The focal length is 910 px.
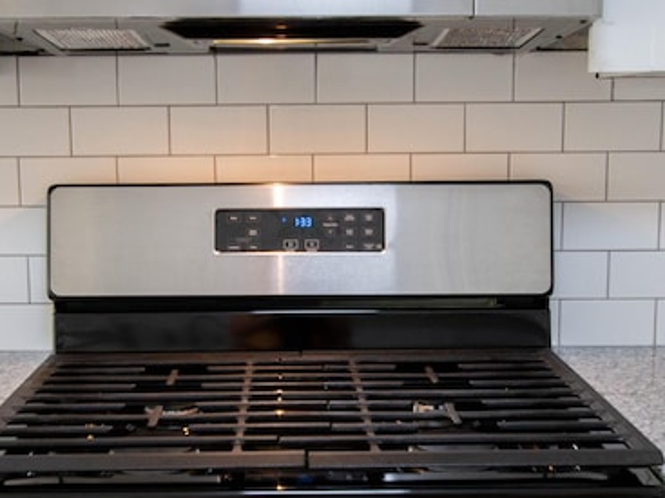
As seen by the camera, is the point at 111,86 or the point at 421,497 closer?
the point at 421,497

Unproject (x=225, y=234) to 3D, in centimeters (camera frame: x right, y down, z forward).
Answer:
(-16, -2, 140)

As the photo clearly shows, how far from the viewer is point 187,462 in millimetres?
903

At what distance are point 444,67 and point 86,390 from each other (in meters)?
0.74

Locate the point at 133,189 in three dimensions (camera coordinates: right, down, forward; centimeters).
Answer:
(-31, -9, 140)

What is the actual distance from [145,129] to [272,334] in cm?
39

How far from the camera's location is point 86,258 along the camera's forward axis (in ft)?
4.58

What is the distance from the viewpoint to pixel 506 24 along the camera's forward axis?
120 cm

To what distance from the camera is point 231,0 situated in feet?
3.63

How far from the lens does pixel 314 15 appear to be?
1.12 meters

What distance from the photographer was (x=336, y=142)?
57.9 inches

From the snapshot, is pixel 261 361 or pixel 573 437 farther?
pixel 261 361

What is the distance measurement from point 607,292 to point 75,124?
0.91 metres

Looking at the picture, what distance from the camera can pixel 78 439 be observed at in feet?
3.26

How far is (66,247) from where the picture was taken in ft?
4.59

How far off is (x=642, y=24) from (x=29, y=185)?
94 centimetres

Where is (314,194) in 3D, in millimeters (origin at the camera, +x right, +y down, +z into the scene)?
(-28, -83, 1398)

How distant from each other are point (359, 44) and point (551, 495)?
748 mm

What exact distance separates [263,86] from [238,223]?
231mm

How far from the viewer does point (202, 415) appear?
1.07 meters

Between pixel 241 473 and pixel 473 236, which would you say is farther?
pixel 473 236
